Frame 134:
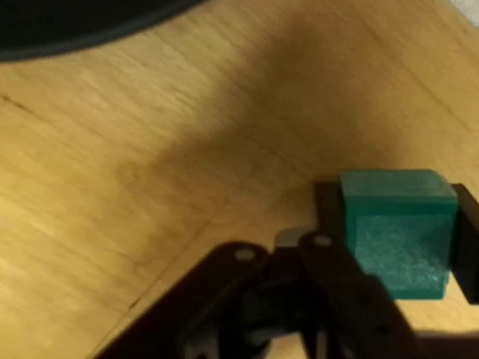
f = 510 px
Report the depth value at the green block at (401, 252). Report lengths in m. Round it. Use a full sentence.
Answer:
The camera sees the green block at (401, 252) at a depth of 0.14m.
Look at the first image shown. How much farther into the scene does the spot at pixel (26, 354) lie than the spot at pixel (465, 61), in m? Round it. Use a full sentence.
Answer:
Seen from the camera, the spot at pixel (26, 354) lies further off than the spot at pixel (465, 61) by about 0.04m.
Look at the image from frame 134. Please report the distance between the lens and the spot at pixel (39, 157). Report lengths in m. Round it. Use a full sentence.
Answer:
Along the camera's viewing axis, the spot at pixel (39, 157) is 0.17m out.
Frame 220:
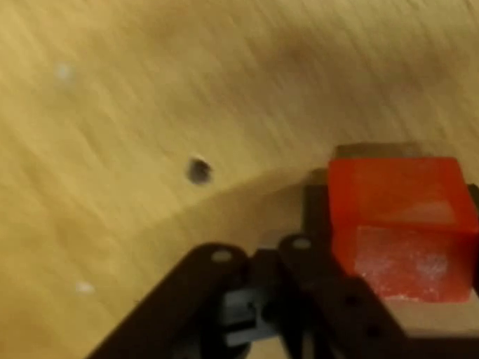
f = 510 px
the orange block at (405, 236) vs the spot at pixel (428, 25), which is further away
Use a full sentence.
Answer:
As for the orange block at (405, 236) and the spot at pixel (428, 25), the farther away is the spot at pixel (428, 25).
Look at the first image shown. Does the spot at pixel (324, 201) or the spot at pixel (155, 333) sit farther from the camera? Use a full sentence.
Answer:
Of the two, the spot at pixel (324, 201) and the spot at pixel (155, 333), the farther is the spot at pixel (324, 201).
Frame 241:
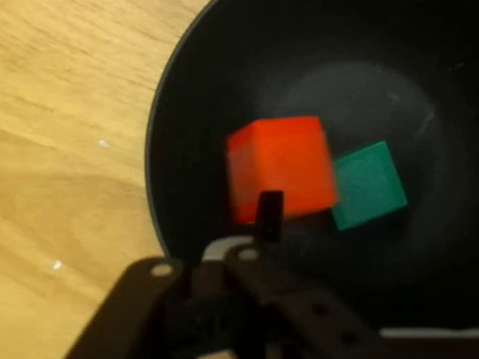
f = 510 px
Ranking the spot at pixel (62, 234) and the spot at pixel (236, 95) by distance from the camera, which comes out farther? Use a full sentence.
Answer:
For the spot at pixel (62, 234) versus the spot at pixel (236, 95), the deeper object is the spot at pixel (62, 234).
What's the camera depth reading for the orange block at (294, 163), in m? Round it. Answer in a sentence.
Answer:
The distance between the camera and the orange block at (294, 163) comes out to 0.20m.
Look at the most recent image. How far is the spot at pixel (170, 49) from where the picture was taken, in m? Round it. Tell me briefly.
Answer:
The spot at pixel (170, 49) sits 0.27m from the camera.
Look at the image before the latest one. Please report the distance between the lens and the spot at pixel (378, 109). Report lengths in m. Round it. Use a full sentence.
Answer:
The spot at pixel (378, 109) appears at a camera distance of 0.18m.
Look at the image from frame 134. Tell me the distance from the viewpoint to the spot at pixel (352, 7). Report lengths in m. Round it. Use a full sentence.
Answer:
The image puts the spot at pixel (352, 7) at a depth of 0.15m.
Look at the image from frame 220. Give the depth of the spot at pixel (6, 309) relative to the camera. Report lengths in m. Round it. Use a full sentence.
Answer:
In camera coordinates, the spot at pixel (6, 309) has a depth of 0.23m.
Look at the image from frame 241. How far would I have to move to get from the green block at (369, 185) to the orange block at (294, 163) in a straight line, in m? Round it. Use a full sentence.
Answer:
The distance from the green block at (369, 185) to the orange block at (294, 163) is 0.05m.
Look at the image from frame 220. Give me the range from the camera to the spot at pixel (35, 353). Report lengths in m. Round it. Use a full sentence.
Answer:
The spot at pixel (35, 353) lies at roughly 0.24m from the camera.
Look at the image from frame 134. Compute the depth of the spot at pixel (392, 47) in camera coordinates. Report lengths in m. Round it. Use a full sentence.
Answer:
The spot at pixel (392, 47) lies at roughly 0.16m from the camera.
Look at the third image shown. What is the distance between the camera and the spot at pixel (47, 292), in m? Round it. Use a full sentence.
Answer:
The range from the camera to the spot at pixel (47, 292) is 0.29m.
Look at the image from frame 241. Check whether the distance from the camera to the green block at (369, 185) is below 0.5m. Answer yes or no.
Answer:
yes
